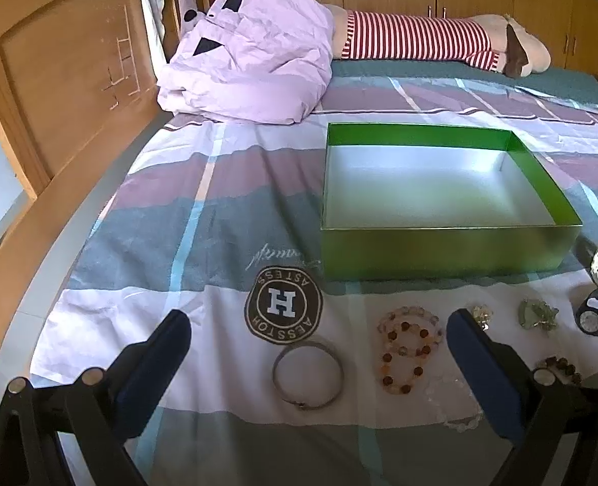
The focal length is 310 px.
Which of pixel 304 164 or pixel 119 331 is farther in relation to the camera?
pixel 304 164

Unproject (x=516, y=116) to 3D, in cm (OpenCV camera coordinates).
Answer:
(49.7, -28.4, 54.4)

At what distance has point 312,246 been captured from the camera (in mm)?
342

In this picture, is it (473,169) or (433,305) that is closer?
(433,305)

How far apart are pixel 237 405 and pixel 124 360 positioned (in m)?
0.18

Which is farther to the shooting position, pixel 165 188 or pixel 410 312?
pixel 165 188

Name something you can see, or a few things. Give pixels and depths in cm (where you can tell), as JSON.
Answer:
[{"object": "metal bangle", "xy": [309, 375]}, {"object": "pink quilt", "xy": [252, 63], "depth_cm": 56.9}, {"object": "black watch", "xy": [597, 319]}, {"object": "empty green box", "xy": [445, 251], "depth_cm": 26.1}]

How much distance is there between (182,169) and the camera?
49.4 cm

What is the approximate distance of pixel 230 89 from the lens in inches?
20.05

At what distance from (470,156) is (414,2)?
3.207 feet

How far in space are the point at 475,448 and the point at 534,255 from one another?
0.659ft

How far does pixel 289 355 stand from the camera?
25.9 centimetres

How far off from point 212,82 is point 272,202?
0.29 meters

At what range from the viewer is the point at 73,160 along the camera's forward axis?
39.6 cm

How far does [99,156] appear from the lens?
459 mm

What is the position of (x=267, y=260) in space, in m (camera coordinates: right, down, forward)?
(-0.034, 0.018, 0.333)

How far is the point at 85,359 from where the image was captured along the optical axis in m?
0.26

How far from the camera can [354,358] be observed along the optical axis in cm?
25.0
